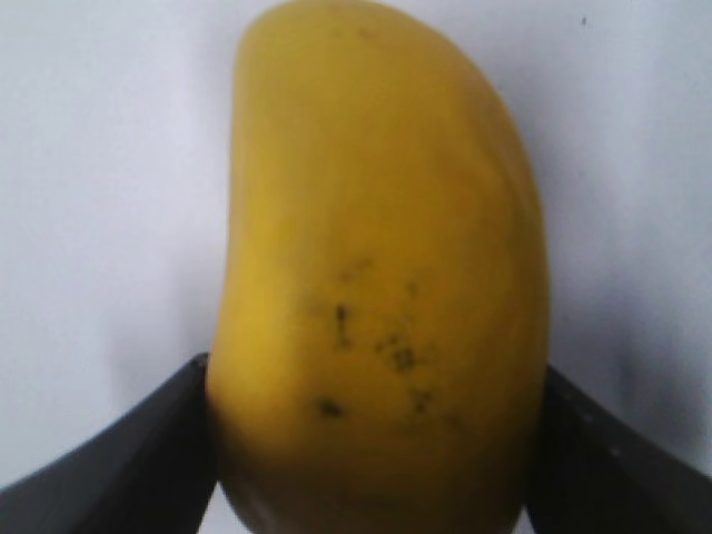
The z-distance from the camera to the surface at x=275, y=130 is 7.6 cm.
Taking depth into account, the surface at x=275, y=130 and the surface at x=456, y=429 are 5.0 cm apart.
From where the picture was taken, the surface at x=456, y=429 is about 7.8 cm away.
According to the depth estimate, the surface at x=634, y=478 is 7.3 cm from the camera.
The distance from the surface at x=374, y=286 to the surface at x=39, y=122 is 9.2 cm.
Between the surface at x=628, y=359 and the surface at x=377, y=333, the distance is 7.7 cm.
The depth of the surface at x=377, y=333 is 7.4 cm.
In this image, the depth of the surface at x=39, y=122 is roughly 12.0 cm.
